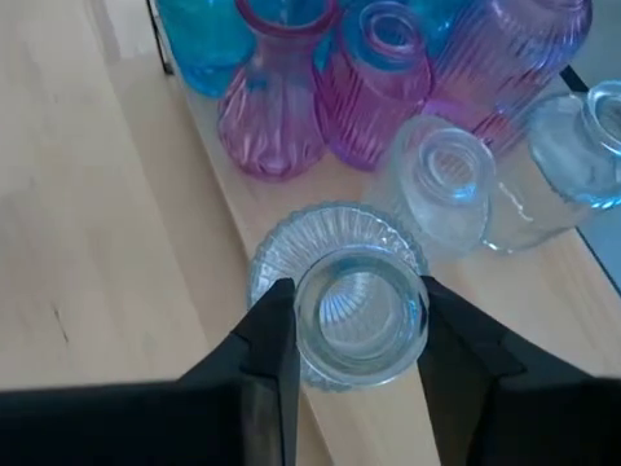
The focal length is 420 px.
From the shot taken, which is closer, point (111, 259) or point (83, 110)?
point (111, 259)

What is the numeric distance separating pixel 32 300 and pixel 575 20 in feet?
1.016

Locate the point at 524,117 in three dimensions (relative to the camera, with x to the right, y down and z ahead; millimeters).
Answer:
(101, -55, 196)

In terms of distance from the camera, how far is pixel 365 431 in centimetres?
20.2

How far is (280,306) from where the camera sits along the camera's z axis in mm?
87

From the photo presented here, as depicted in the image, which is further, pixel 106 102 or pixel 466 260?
pixel 106 102

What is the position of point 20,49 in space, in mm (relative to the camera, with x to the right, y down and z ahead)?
(-210, -132, 300)

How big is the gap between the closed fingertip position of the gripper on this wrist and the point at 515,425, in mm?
54

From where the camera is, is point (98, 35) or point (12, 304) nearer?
point (12, 304)

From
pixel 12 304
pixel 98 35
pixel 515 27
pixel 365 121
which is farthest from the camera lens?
pixel 98 35

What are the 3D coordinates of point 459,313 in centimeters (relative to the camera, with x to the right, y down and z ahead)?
(3.0, 1.6, 8.4)

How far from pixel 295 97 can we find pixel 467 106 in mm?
88

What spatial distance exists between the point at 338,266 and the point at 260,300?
2.4 cm

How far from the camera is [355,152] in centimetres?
23.8

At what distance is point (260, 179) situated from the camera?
9.37 inches

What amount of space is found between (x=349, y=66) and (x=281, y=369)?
160 millimetres

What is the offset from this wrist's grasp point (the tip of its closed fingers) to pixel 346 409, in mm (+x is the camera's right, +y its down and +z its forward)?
(7, 68, 96)

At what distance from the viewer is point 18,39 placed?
30.3 cm

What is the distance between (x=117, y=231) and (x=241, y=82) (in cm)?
12.8

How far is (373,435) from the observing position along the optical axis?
0.202m

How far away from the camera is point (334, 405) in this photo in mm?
205

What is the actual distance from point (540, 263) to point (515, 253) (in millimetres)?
16

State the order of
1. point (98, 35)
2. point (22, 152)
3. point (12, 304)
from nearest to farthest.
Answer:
point (12, 304), point (22, 152), point (98, 35)

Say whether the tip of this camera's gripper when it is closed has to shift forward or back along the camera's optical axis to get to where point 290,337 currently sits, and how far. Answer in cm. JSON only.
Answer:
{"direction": "back", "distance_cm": 2.9}

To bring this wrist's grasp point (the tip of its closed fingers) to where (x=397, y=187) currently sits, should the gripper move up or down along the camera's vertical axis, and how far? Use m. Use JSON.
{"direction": "up", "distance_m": 0.039}

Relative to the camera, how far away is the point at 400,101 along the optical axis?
195mm

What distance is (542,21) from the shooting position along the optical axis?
0.177 meters
